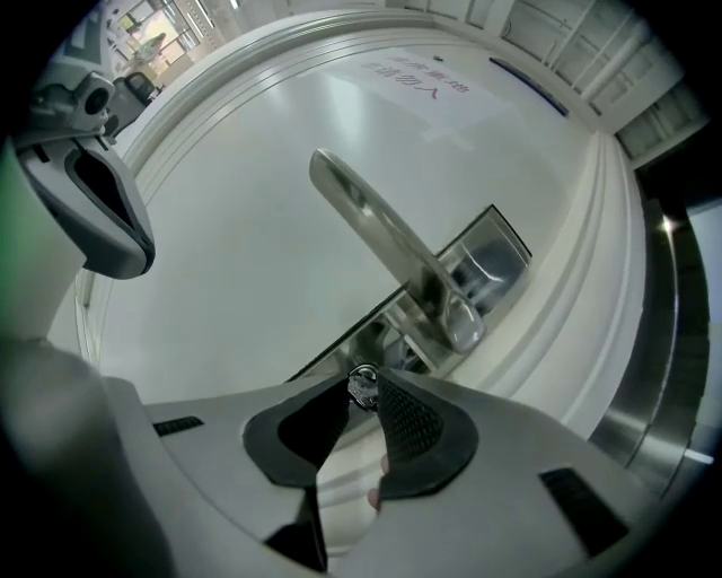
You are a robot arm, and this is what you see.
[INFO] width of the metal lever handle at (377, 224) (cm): 1.9
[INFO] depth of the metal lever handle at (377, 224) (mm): 76
